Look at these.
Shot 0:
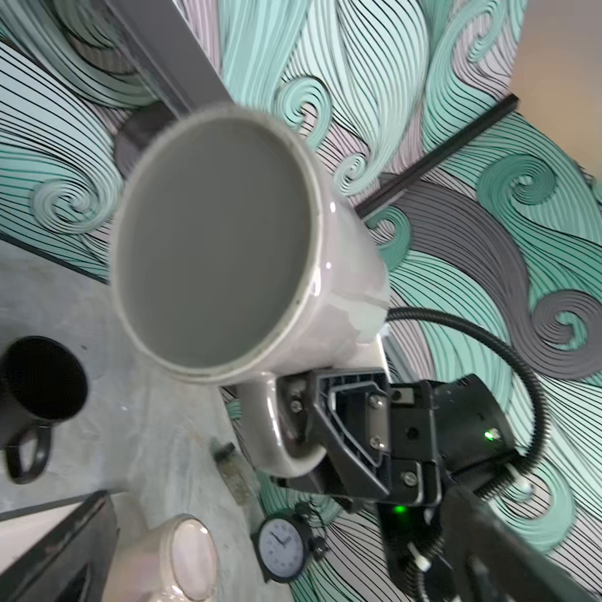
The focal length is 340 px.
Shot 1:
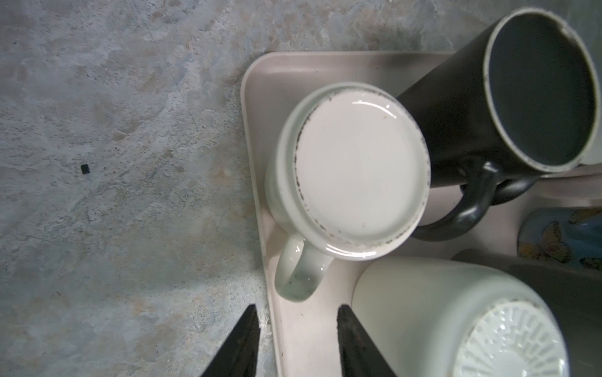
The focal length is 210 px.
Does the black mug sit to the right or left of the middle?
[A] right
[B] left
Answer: A
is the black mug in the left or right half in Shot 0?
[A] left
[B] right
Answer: A
